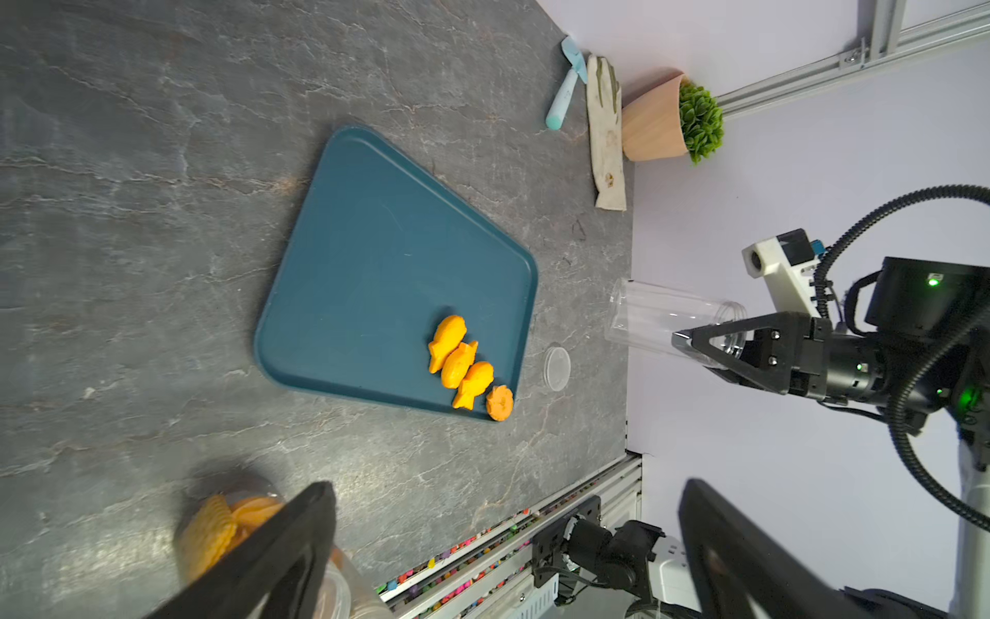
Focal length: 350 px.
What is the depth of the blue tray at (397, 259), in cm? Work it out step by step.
Physical size: about 21.9 cm
Opposite edges: (371, 400), (449, 190)
Size in the image = sqrt((449 - 371)^2 + (400 - 190)^2) = 224 px
Depth = focal length * physical size / size in the image = 350 * 21.9 / 224 = 34.2 cm
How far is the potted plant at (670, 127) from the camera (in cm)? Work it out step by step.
Physical size: about 13.0 cm
Opposite edges: (648, 92), (687, 154)
Size in the image = sqrt((687 - 648)^2 + (154 - 92)^2) = 73 px
Depth = focal length * physical size / size in the image = 350 * 13.0 / 73 = 62.3 cm
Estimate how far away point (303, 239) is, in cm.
28.0
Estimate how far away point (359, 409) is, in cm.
31.7
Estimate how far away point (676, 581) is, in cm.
43.1
